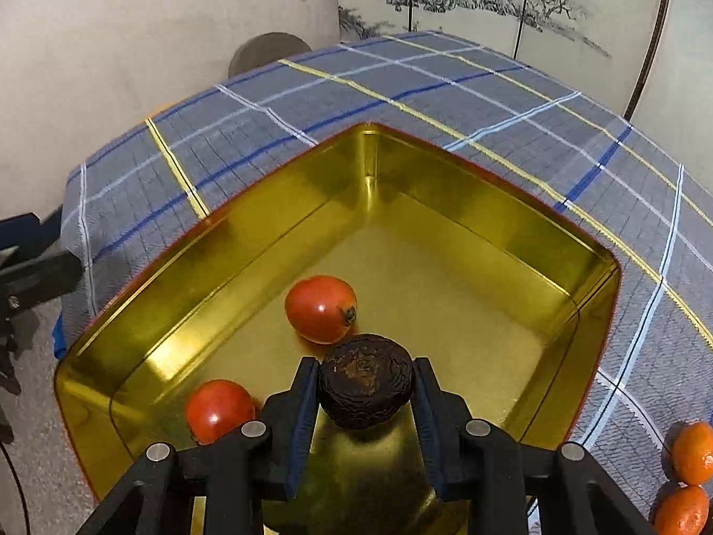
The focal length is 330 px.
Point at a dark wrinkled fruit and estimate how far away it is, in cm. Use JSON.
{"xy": [364, 379], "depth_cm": 10.2}
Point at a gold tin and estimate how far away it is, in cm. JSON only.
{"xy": [471, 200], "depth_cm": 17.7}
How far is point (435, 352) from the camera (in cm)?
15.5
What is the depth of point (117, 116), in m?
1.025
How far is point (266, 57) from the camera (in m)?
1.219
